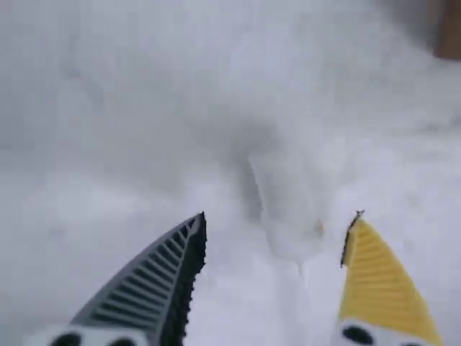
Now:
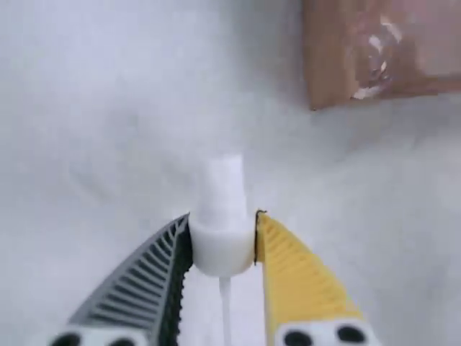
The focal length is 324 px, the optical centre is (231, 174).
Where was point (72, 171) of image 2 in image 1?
[68, 68]
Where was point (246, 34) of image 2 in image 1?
out of view
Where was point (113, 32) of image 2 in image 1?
out of view
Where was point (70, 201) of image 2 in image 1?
[65, 109]
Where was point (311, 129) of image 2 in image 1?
[411, 71]
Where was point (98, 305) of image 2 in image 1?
on the gripper
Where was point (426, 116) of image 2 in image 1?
out of view
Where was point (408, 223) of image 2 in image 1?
out of view
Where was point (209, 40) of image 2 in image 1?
out of view
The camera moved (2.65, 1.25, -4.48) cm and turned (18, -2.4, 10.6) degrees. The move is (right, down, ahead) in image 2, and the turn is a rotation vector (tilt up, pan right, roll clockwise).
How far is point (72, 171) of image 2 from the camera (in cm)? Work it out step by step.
Same point in image 1: (68, 68)
Lens distortion: small
With the camera's turn undone = (68, 68) rotated by (-18, 2.4, -10.6) degrees = (84, 202)
Disparity in y = 202 - 171 = 31 px
Pixels from centre = 202 - 174 = 28 px
Depth = (focal length · move down - pixels from centre · move ahead) / disparity = (324 · 1.25 - 28 · (-4.48)) / 31 = (405 - (-125.44)) / 31 = 530.44 / 31 = 17.1 cm
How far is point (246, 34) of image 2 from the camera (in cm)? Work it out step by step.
Same point in image 1: out of view, so can't triangulate
Depth ≈ 16.9 cm
